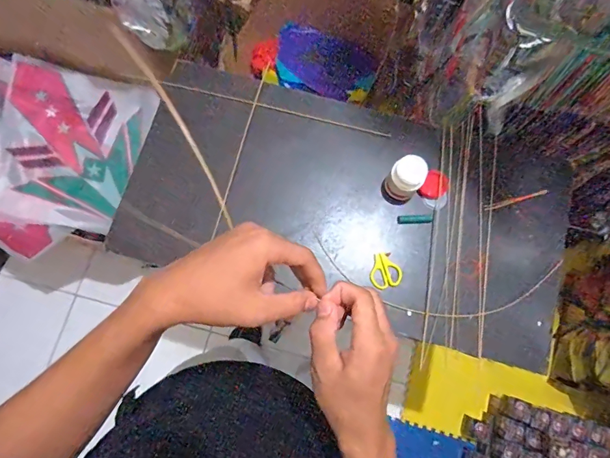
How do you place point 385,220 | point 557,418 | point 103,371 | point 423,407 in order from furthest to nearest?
point 423,407 > point 557,418 > point 385,220 > point 103,371

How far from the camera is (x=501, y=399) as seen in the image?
4.073 feet

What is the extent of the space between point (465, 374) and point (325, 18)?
132.6 cm

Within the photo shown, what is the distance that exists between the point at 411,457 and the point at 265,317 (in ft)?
4.08

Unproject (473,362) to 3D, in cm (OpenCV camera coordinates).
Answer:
(59.5, 47.1, 134.7)

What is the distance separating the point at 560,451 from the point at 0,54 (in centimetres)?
188.2

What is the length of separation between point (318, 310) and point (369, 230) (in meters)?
0.38

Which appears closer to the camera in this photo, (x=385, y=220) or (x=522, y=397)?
(x=385, y=220)

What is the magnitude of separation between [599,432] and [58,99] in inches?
71.38

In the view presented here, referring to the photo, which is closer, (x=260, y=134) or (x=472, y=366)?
(x=260, y=134)

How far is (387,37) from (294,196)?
3.077ft

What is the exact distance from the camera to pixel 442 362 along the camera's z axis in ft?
4.50

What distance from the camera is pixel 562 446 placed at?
44.02 inches

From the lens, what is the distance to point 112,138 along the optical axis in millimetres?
1008

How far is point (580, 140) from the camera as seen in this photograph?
834 millimetres

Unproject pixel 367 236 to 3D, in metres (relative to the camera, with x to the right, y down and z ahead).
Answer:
(0.113, 0.014, 0.693)

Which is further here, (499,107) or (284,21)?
(284,21)

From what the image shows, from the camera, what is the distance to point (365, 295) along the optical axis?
346 millimetres

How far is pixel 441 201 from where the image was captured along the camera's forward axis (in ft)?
2.28

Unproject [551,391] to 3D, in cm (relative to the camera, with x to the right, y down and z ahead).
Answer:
(83.1, 54.8, 128.7)

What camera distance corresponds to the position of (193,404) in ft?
1.32

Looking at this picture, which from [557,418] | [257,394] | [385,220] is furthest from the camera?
[557,418]

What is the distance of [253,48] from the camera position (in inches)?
50.70
